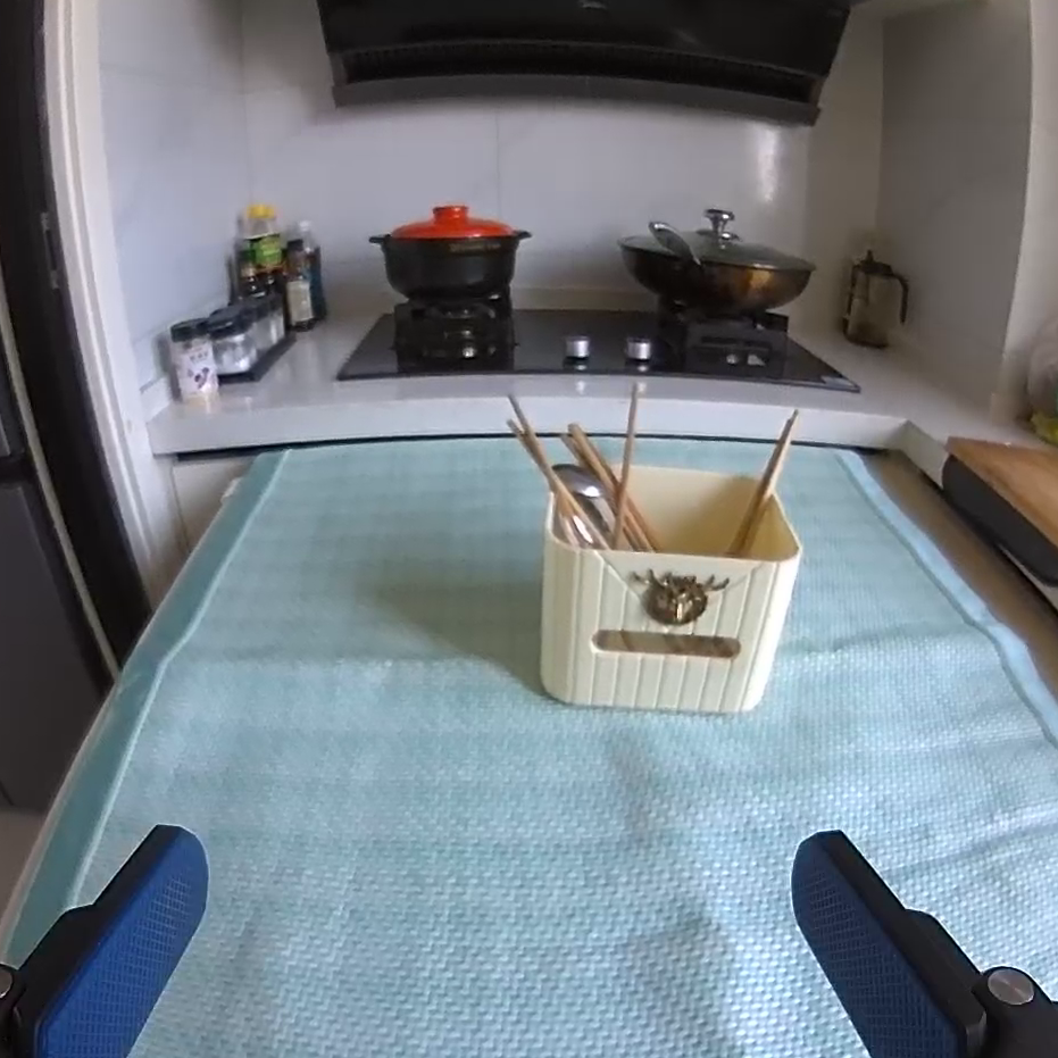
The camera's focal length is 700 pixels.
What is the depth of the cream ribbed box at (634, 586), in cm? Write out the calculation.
Real size ≈ 15.5 cm
Endpoints: (544, 581), (790, 597)
Size in pixels = √((790 - 544)² + (597 - 581)²) = 247 px
Depth = focal length × real size / size in pixels = 700 × 15.5 / 247 = 43.9 cm
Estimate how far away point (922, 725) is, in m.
0.453
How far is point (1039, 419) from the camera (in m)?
0.806
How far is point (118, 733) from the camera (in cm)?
45.8
